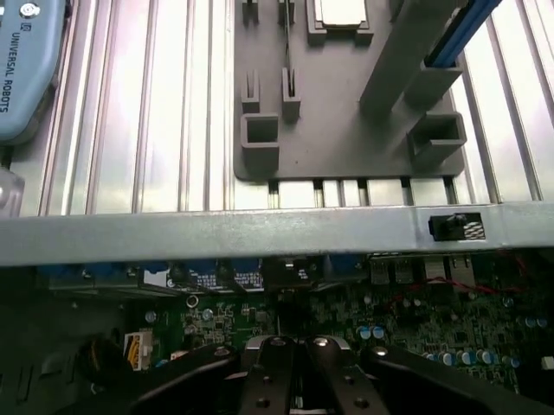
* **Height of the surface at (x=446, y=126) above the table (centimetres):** 4
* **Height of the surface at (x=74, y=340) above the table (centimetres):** 9
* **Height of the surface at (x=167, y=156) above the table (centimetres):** 0
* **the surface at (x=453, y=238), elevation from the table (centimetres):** 17
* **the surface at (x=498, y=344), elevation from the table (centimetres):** 2
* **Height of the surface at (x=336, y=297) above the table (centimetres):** 2
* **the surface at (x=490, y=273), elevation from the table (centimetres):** 2
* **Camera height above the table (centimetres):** 28
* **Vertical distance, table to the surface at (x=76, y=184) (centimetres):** 0
